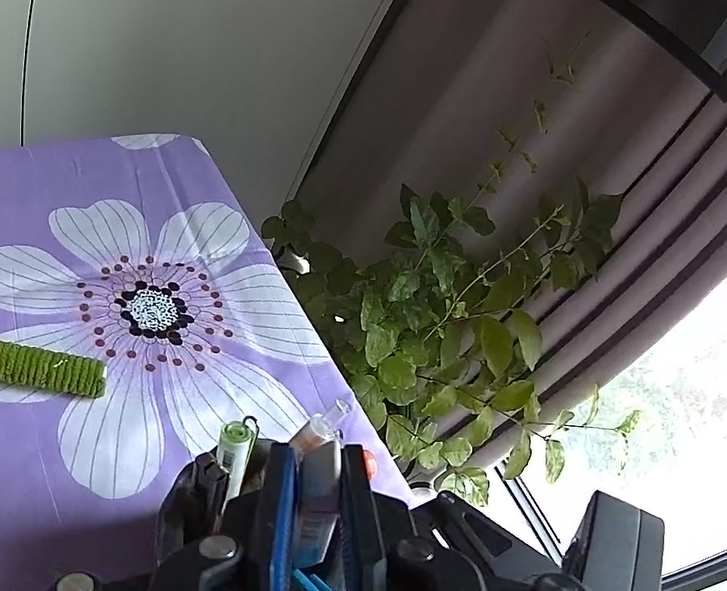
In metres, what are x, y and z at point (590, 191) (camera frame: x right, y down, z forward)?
(0.315, -0.150, 0.580)

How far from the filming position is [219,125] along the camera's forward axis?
69.6cm

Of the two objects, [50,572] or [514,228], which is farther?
[514,228]

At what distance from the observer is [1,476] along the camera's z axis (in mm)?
173

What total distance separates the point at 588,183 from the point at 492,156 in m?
0.157

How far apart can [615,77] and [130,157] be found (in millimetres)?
586

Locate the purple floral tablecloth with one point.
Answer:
(17, 452)

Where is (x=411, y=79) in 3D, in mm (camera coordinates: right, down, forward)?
(90, -377, 747)

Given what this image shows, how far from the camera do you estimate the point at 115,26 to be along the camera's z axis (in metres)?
0.453

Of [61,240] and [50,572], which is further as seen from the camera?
[61,240]

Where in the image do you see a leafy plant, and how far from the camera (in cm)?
[440, 317], 57.8 cm

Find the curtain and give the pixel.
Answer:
[698,166]

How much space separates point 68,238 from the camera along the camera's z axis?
0.287 m

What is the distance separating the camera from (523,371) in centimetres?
68.9

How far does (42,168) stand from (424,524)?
39.0 centimetres

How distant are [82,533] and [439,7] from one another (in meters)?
0.829

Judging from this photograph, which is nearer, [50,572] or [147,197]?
[50,572]

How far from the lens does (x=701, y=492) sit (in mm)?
833

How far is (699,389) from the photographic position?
82.7 centimetres

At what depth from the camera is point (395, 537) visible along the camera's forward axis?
0.082m
